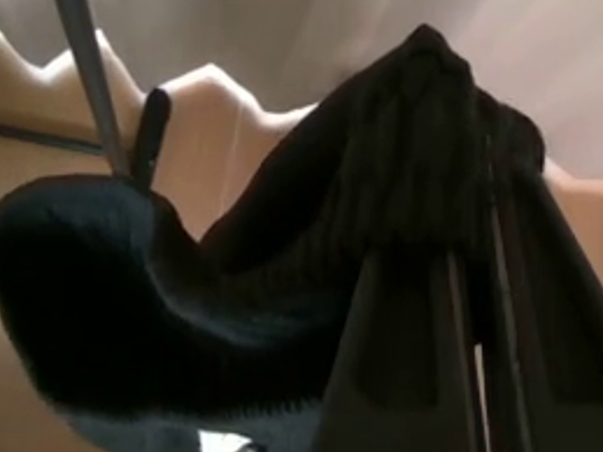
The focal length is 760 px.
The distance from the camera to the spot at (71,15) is 576 millimeters.
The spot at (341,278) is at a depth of 118 millimeters.
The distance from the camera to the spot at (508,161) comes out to 114 millimeters.
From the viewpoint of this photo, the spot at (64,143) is 1233 millimeters away.
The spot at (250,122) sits 1295 millimeters from the camera.
